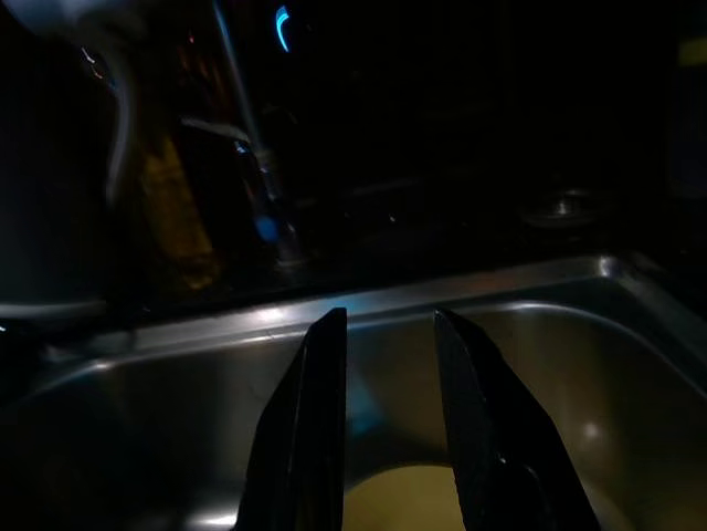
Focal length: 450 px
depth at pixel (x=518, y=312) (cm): 32.6
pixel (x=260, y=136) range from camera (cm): 38.1
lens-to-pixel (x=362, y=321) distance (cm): 36.1
